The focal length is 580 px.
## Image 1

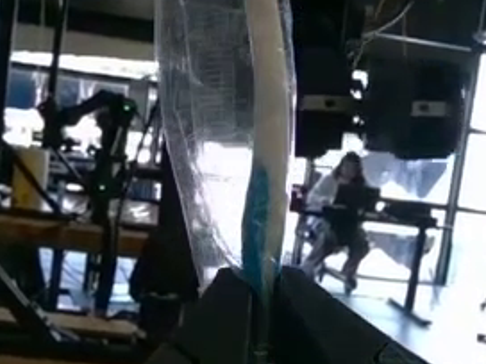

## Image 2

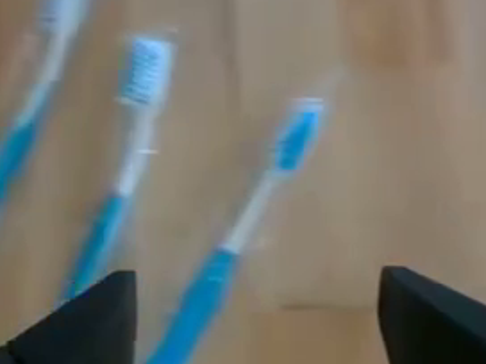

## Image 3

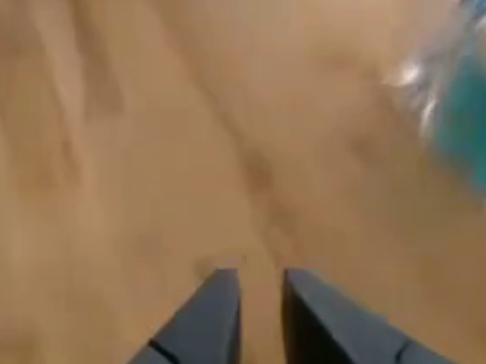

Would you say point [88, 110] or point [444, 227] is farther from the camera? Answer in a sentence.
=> Point [88, 110] is the more distant one.
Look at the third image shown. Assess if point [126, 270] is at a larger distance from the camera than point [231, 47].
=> no
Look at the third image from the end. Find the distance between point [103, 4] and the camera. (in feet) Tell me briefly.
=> 14.1 ft.
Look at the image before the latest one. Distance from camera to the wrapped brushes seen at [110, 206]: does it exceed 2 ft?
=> no
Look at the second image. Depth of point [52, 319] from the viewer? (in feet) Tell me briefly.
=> Roughly 0.3 ft from the viewpoint.
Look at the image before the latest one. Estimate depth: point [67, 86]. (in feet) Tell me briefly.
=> 0.8 ft, roughly.
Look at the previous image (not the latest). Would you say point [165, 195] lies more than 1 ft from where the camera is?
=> no
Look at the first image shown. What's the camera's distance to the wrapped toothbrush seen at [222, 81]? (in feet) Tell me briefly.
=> Estimated at 0.4 ft.
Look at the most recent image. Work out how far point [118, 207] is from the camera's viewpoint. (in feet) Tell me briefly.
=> 1.1 ft.
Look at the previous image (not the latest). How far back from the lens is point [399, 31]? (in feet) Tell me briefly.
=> Somewhere near 0.8 ft.
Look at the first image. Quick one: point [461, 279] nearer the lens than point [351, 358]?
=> no
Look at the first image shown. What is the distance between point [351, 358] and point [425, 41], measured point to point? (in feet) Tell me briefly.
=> Somewhere around 16.5 ft.
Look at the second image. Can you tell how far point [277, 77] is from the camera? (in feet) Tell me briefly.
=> Close to 0.8 ft.
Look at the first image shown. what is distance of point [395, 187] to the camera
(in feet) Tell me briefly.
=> 15.6 ft.
